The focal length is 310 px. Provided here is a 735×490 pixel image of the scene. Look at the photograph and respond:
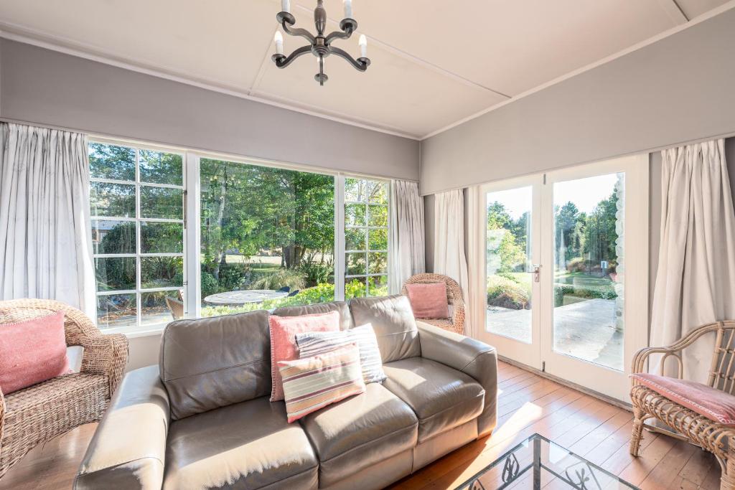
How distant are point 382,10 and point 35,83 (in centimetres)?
252

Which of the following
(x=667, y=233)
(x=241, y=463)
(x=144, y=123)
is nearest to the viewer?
(x=241, y=463)

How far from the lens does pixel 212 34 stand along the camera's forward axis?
2.15 m

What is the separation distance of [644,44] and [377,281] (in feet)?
10.6

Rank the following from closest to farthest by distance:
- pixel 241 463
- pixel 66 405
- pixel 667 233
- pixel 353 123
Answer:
pixel 241 463 < pixel 66 405 < pixel 667 233 < pixel 353 123

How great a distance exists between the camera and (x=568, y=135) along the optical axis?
2666 mm

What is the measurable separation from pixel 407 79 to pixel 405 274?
2.27 meters

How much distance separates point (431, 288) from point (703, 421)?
90.5 inches

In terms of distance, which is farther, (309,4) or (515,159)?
(515,159)

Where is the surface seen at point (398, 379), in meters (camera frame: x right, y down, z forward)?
(0.20, 0.86, 1.96)

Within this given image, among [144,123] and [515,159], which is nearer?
[144,123]

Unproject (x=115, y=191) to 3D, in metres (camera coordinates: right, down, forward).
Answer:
(-2.11, -0.45, 2.57)

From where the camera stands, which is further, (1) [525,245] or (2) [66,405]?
(1) [525,245]

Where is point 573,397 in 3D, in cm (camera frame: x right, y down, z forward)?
(172, 128, 257)

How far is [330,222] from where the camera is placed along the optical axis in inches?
144

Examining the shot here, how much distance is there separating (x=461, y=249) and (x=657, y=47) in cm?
228

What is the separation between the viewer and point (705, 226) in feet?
6.46

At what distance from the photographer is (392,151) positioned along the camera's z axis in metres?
3.99

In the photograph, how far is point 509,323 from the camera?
3307 mm

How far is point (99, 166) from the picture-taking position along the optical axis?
2520 mm

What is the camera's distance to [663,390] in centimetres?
171

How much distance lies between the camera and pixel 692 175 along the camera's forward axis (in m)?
2.04

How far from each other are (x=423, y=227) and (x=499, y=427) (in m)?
2.59
